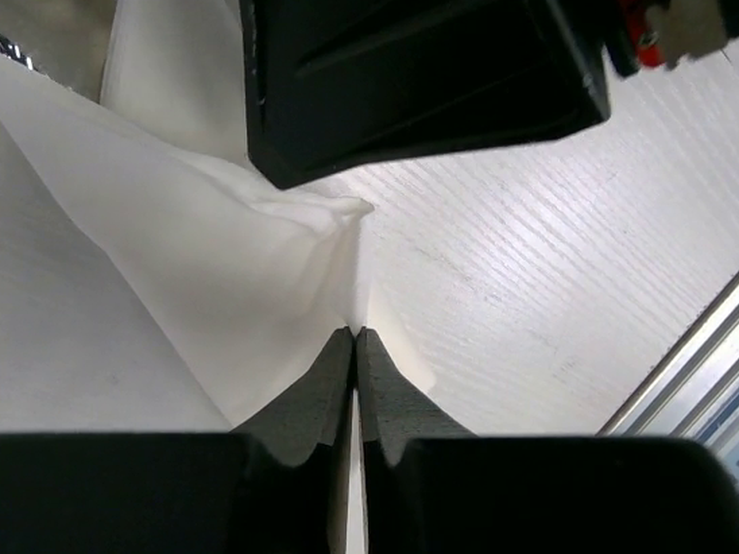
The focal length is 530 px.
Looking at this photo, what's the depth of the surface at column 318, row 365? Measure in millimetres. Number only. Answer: 114
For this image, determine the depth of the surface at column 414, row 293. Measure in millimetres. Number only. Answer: 205
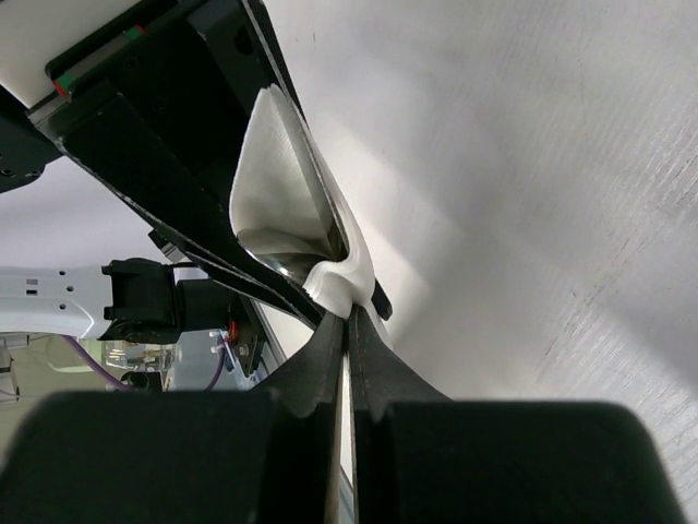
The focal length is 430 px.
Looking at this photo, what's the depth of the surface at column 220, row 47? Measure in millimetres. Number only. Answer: 126
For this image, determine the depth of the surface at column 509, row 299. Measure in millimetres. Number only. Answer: 202
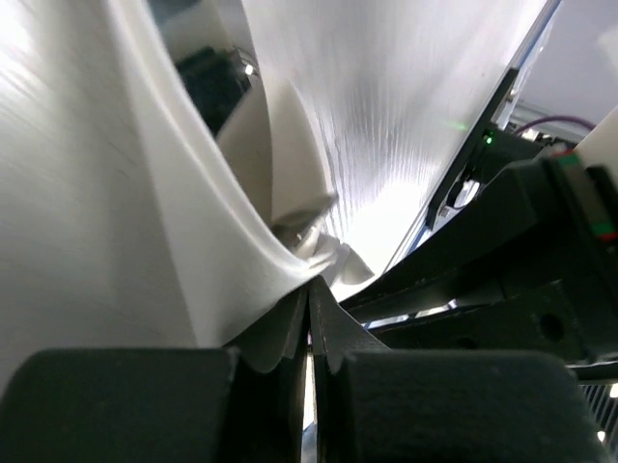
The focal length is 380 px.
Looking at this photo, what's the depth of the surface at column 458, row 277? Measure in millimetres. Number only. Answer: 144
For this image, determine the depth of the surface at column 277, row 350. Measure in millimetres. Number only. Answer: 76
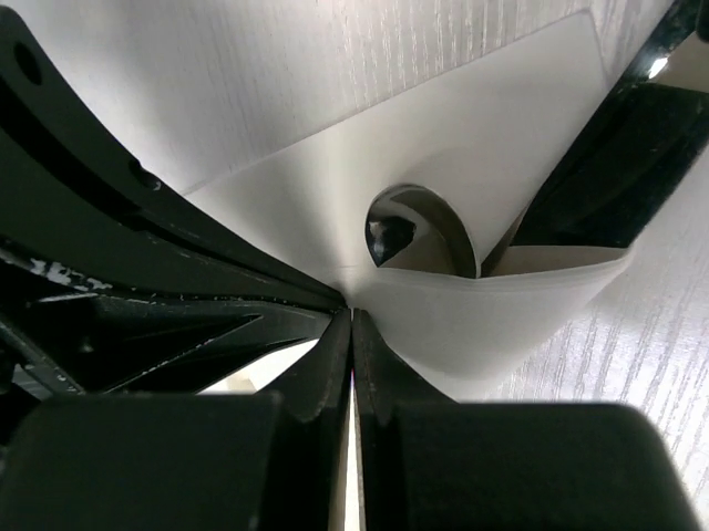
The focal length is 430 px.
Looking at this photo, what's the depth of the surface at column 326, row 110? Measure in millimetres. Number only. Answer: 142
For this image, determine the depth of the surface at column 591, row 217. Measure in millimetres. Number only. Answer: 113
